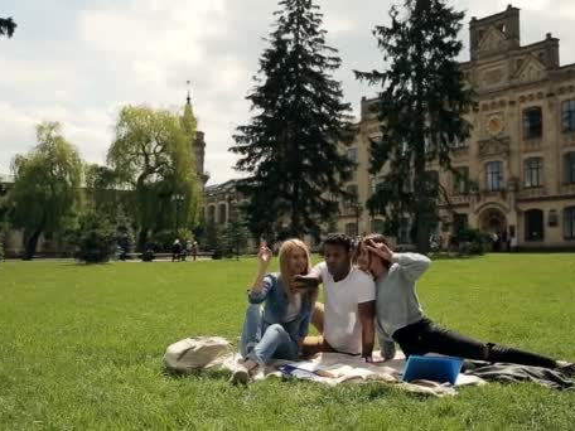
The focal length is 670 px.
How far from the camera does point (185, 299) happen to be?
1498 cm

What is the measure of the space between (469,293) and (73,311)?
27.9 ft

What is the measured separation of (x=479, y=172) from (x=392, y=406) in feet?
153

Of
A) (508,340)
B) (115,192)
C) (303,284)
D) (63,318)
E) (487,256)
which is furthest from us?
(115,192)

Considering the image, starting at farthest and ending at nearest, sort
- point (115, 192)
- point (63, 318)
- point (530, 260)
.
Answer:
1. point (115, 192)
2. point (530, 260)
3. point (63, 318)

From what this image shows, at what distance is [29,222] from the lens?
172ft

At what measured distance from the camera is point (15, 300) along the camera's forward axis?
1560 cm

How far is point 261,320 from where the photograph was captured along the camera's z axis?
278 inches

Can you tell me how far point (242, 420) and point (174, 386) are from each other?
1.42m

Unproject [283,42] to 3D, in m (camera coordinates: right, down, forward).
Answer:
(-0.23, -9.22, 35.63)

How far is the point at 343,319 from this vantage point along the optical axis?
7.19 meters

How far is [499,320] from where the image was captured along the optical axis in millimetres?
10482

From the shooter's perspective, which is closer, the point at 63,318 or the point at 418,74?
the point at 63,318

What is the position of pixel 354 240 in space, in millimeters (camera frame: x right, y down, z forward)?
(743, 271, 7361)

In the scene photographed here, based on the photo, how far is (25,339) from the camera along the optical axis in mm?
9235

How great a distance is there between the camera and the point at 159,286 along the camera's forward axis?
1920cm

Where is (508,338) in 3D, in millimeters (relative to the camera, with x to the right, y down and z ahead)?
(2975, 1652, 8956)

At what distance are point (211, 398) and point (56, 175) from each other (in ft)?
167

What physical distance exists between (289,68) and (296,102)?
193 centimetres

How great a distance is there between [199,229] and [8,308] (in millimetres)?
56184

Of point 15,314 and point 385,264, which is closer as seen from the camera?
point 385,264

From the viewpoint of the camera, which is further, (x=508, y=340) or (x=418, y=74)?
(x=418, y=74)

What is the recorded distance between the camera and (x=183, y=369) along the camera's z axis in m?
6.65
